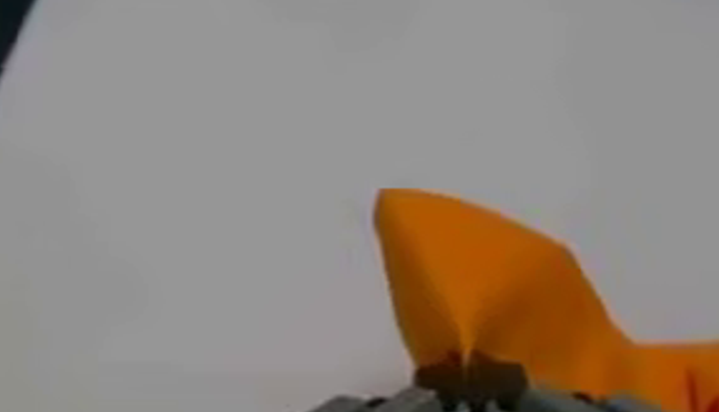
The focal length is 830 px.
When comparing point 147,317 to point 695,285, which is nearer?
point 147,317

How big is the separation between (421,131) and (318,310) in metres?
0.140

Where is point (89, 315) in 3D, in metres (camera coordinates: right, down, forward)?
(-0.118, 0.048, 0.375)

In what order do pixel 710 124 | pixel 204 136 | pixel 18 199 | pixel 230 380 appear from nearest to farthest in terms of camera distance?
pixel 230 380 < pixel 18 199 < pixel 204 136 < pixel 710 124

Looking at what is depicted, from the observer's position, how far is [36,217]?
16.01 inches

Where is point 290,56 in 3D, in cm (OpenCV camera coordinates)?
(-4.2, -9.2, 51.1)

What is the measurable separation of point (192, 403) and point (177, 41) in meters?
0.242

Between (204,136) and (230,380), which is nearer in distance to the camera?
(230,380)

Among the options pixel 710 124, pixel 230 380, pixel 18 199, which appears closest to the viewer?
pixel 230 380

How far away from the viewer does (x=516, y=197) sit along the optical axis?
0.455 metres

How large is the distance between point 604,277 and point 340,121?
17.2cm

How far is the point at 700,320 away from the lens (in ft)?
1.352

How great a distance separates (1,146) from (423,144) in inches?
8.75

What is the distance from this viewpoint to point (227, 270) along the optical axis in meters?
0.399

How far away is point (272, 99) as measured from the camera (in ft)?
1.589

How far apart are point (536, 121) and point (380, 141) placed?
10.2 centimetres

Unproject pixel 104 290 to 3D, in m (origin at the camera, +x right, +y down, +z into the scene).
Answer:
(-0.114, 0.038, 0.384)

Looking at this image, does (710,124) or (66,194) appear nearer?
(66,194)

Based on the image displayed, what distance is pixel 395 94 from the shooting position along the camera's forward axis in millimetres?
500

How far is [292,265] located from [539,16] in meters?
0.286

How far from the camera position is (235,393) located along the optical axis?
0.358 m

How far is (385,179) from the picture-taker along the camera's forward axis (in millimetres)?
451

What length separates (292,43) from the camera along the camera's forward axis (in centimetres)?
52.1
